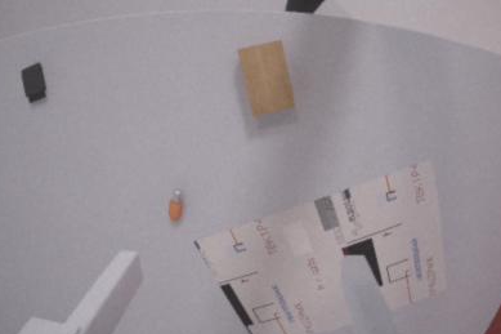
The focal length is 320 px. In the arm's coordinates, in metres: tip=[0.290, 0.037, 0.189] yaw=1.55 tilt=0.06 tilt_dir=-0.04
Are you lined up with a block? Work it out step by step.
Block: pixel (267, 78)
Where the gripper would land: (259, 135)
Gap right in the image ≈ 0.008 m
Gap up in the image ≈ 0.061 m
Image right, in the arm's axes = (cos(yaw), sin(yaw)) = (cos(1.55), sin(1.55)) = (0.021, 1.000)
Image up, in the arm's axes = (-sin(yaw), cos(yaw)) = (-1.000, 0.021)
Move = gap right × image right + gap up × image up = 0.008 × (0.021, 1.000) + 0.061 × (-1.000, 0.021) = (-0.061, 0.009) m
Goal = tip + move = (0.290, 0.037) + (-0.061, 0.009) = (0.229, 0.046) m
Length of the move = √((-0.061)² + 0.009²) = 0.062 m
Lined up (within 0.02 m)? 0.062 ≥ 0.02, so no
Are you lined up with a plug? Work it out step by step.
Plug: pixel (175, 205)
Where the gripper would land: (259, 135)
Gap right in the image ≈ -0.093 m
Gap up in the image ≈ -0.073 m
Image right, in the arm's axes = (cos(yaw), sin(yaw)) = (cos(1.55), sin(1.55)) = (0.021, 1.000)
Image up, in the arm's axes = (-sin(yaw), cos(yaw)) = (-1.000, 0.021)
Move = gap right × image right + gap up × image up = -0.093 × (0.021, 1.000) + (-0.073) × (-1.000, 0.021) = (0.071, -0.095) m
Goal = tip + move = (0.290, 0.037) + (0.071, -0.095) = (0.361, -0.058) m
Length of the move = √(0.071² + (-0.095)²) = 0.119 m
Lined up (within 0.02 m)? 0.119 ≥ 0.02, so no
